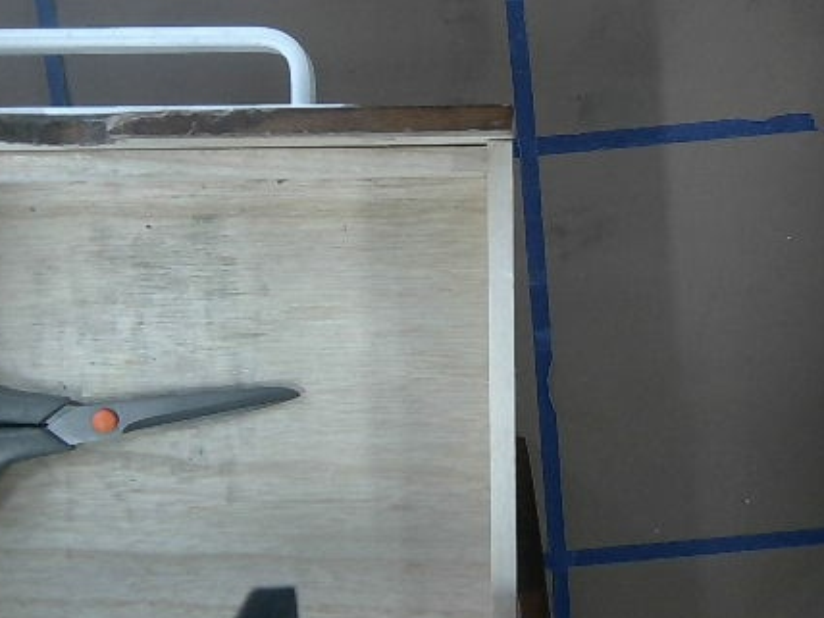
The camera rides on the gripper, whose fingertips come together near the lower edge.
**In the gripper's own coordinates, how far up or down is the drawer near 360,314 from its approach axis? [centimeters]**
2.2 centimeters up.

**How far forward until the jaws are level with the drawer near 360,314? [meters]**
0.212 meters.

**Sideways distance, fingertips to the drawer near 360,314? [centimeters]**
7.0 centimeters left.

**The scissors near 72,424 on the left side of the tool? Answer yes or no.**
Yes.

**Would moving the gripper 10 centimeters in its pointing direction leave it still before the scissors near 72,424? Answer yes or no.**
Yes.

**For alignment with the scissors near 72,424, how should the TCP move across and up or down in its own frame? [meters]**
0.188 meters left, 0.022 meters down.

